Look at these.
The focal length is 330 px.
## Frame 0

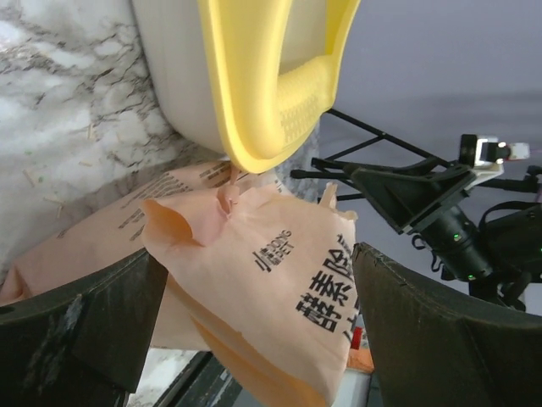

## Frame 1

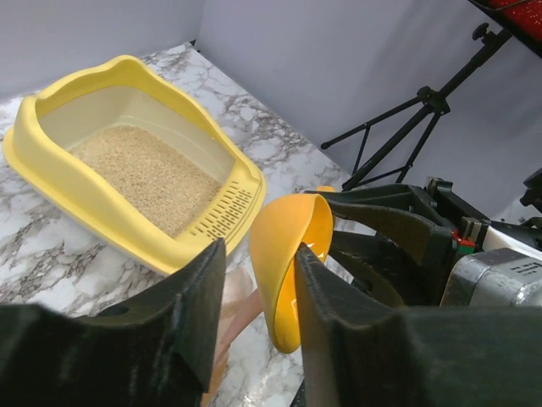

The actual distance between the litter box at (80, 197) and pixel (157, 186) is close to 16.8 centimetres.
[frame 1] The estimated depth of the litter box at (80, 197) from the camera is 43.3 centimetres.
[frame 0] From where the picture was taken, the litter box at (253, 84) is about 21.9 centimetres away.
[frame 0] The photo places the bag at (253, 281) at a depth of 15.5 centimetres.
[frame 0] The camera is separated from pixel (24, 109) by 18.1 centimetres.
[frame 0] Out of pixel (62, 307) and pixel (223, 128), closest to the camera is pixel (62, 307).
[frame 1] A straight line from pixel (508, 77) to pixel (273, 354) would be 67.7 centimetres long.
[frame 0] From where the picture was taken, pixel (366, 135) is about 74.4 centimetres away.
